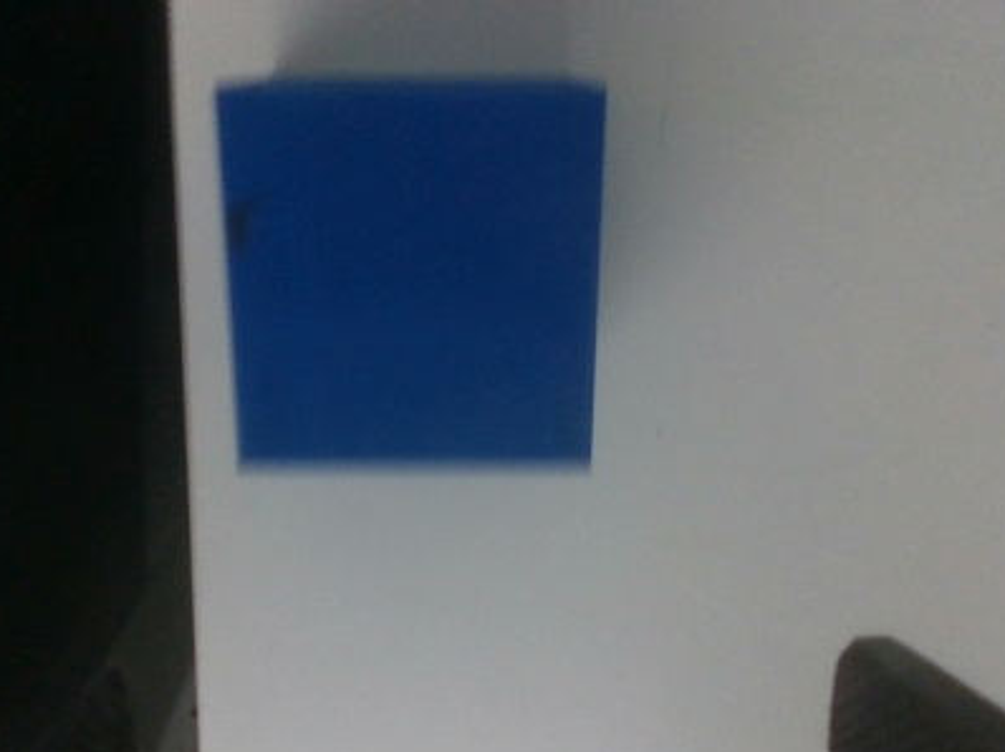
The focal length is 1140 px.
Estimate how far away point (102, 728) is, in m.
0.110
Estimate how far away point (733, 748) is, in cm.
24.0
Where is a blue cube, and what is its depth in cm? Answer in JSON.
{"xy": [412, 188], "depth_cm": 14.5}
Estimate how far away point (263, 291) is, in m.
0.149
